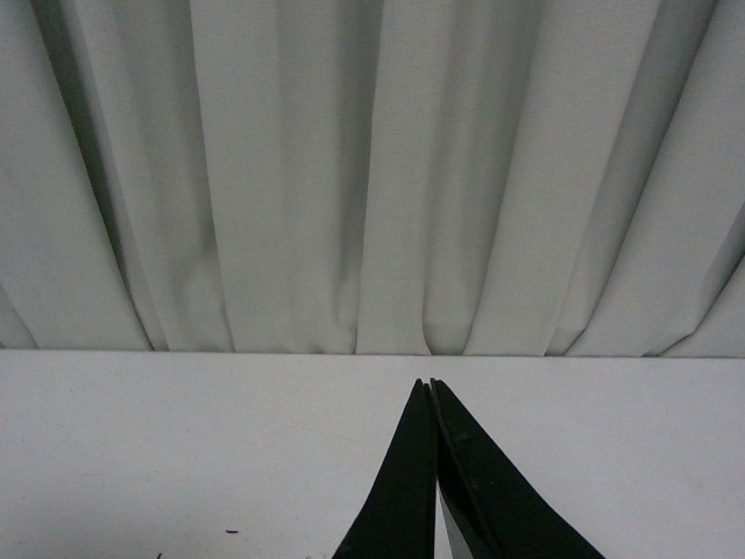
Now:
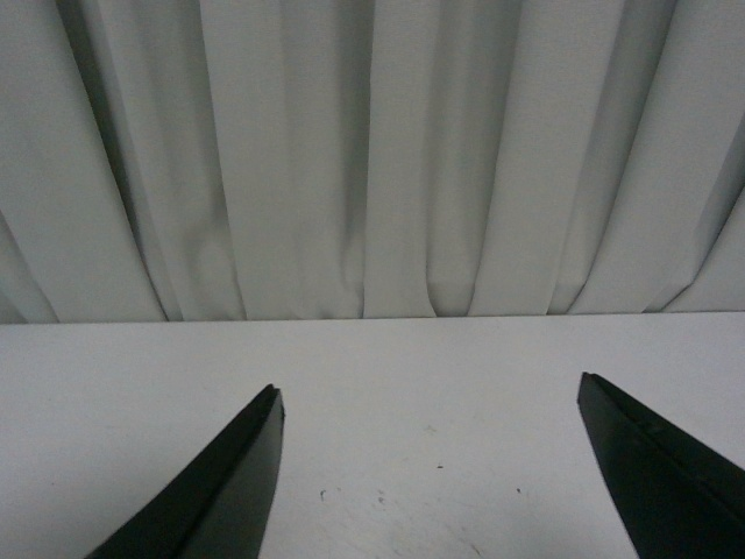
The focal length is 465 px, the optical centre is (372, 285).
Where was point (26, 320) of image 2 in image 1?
[3, 346]
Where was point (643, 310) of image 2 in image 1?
[642, 354]
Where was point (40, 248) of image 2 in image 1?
[16, 275]
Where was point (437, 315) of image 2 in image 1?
[431, 353]
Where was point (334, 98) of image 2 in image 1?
[333, 137]
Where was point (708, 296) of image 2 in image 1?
[709, 343]
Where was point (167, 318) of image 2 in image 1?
[151, 347]
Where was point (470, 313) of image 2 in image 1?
[466, 352]
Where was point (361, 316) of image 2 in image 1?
[353, 352]
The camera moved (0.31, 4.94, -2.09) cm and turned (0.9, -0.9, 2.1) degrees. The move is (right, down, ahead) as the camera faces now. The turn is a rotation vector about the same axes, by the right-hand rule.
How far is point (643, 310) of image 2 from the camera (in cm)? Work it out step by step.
Same point in image 1: (642, 354)
Lens distortion: small
With the camera's turn undone = (642, 354) rotated by (-0.9, 0.9, -2.1) degrees = (655, 352)
Parallax in y = 352 - 310 = 42 px
Pixels from centre = 352 - 285 = 67 px
Depth = (focal length · move down - pixels from centre · move ahead) / parallax = (465 · 4.94 - 67 · (-2.09)) / 42 = (2297.1 - (-140.03)) / 42 = 2437.13 / 42 = 58.0 cm
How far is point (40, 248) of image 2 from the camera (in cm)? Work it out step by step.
Same point in image 1: (16, 275)
Lens distortion: small
With the camera's turn undone = (16, 275) rotated by (-0.9, 0.9, -2.1) degrees = (27, 295)
Parallax in y = 295 - 248 = 47 px
Pixels from centre = 295 - 285 = 10 px
Depth = (focal length · move down - pixels from centre · move ahead) / parallax = (465 · 4.94 - 10 · (-2.09)) / 47 = (2297.1 - (-20.9)) / 47 = 2318 / 47 = 49.3 cm
